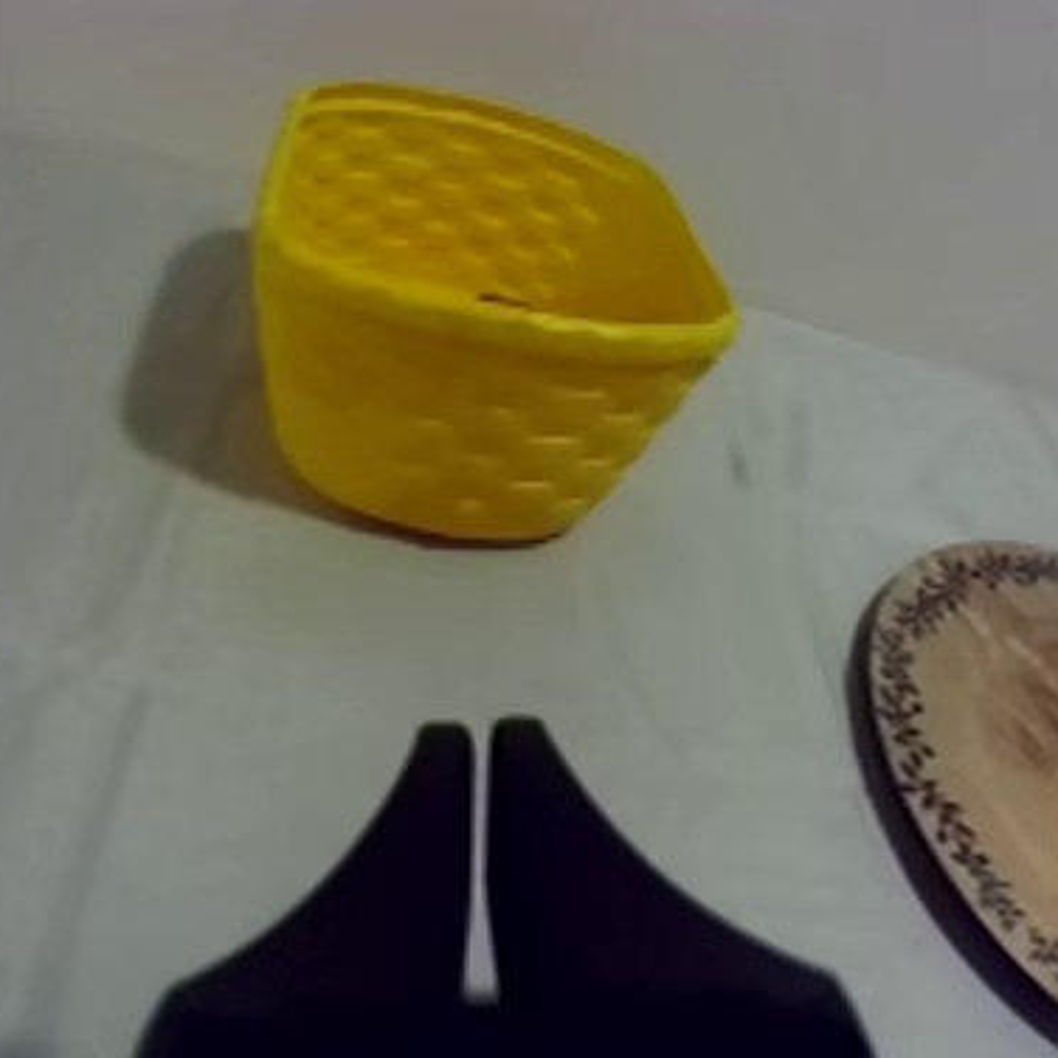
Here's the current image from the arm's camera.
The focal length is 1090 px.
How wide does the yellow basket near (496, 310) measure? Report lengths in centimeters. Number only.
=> 16.8
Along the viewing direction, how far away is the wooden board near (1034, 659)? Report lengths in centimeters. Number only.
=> 47.9
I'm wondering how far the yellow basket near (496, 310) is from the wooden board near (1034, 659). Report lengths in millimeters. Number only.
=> 326
